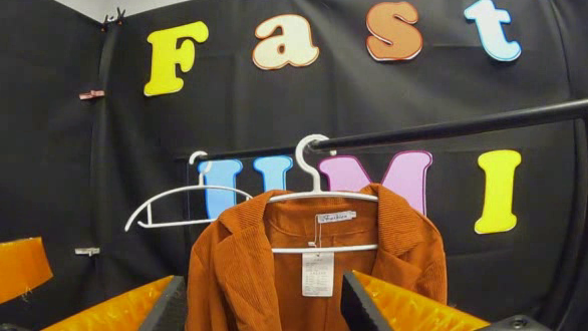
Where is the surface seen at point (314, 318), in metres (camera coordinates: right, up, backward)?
(0.041, -0.291, -0.478)

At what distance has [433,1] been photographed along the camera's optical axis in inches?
38.85

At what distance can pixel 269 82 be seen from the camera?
104.7 cm

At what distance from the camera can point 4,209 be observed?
763mm

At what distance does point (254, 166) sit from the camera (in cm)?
104.0

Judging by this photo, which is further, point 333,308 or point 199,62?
point 199,62

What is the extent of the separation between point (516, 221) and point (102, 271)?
4.872 feet

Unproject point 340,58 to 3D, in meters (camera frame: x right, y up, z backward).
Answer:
(0.166, 0.407, -1.025)

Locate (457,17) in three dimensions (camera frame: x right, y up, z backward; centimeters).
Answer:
(63.8, 60.1, -97.1)

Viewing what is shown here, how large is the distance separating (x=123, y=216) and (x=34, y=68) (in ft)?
2.342

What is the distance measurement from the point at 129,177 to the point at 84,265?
1.434ft

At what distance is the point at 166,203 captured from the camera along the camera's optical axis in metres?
1.075

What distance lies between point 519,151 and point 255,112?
93.7cm

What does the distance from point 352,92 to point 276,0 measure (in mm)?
506

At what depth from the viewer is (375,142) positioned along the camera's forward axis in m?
0.400

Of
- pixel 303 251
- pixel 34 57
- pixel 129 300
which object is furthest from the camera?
pixel 34 57

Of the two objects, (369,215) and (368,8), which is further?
(368,8)

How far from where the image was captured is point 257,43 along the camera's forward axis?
1.050 metres

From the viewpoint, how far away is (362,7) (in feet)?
3.350

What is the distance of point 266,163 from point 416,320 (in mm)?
947

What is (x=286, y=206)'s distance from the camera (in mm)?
473

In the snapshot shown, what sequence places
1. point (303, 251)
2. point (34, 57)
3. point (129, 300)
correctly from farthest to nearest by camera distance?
1. point (34, 57)
2. point (303, 251)
3. point (129, 300)
